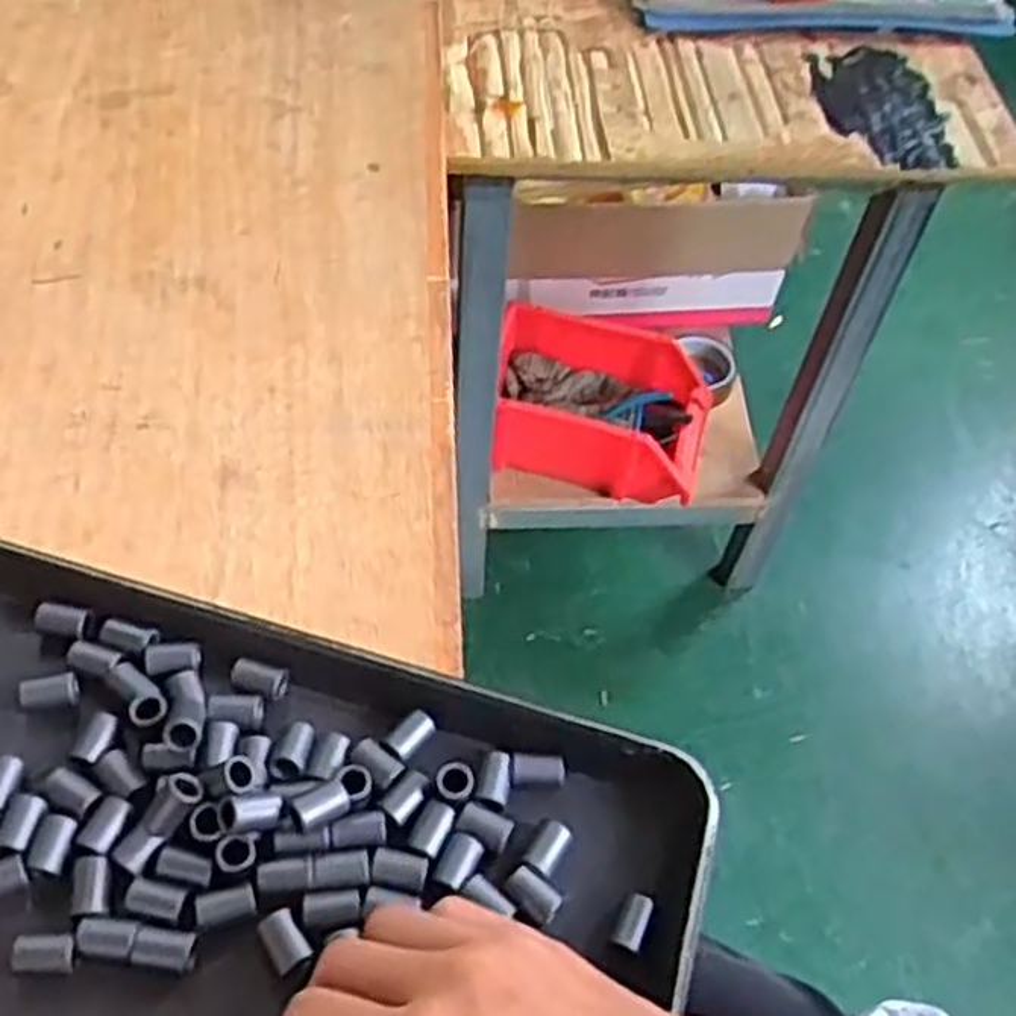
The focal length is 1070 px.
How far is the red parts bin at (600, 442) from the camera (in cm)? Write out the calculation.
Opposite edges: (496, 382), (704, 430)
Real size ≈ 23.6 cm
Apparent size = √((704 - 496)² + (430 - 382)²) = 213 px
Depth = focal length · real size / apparent size = 1070 · 23.6 / 213 = 118.6 cm
